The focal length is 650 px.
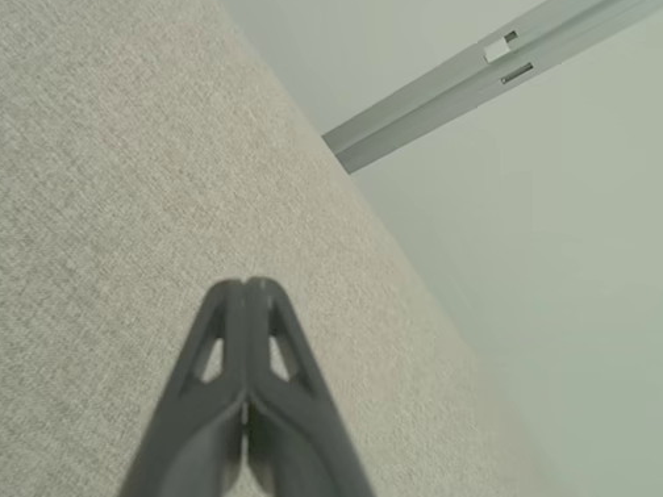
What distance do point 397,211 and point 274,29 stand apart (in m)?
0.281

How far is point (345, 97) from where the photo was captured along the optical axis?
753 millimetres

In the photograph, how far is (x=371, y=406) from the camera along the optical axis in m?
0.332

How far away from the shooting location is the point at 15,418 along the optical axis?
0.509 feet

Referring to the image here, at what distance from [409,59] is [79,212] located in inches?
22.48

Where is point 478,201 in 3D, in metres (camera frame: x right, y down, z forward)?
(0.176, -0.057, 0.835)

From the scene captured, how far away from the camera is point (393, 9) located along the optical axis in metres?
0.682

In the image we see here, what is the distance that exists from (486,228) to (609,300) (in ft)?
0.640

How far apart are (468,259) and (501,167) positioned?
0.143 meters

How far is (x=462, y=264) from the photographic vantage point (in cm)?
89.7

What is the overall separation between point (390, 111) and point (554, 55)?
17.4cm

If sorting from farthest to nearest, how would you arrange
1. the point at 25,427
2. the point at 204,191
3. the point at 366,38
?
1. the point at 366,38
2. the point at 204,191
3. the point at 25,427

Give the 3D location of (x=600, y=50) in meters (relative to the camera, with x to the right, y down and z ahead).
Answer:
(0.269, -0.201, 0.706)

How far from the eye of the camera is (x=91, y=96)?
239mm

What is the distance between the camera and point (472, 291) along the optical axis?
0.920 m

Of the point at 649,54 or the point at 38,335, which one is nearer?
the point at 38,335

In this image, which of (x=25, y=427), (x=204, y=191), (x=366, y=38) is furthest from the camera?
(x=366, y=38)

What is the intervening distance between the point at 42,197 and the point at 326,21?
1.825 feet

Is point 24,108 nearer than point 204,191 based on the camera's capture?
Yes

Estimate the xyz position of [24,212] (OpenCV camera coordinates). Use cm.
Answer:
(-9.3, -1.1, 18.4)

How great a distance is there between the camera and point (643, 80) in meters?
0.722

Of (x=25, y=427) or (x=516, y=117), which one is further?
(x=516, y=117)

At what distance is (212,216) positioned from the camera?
0.278m
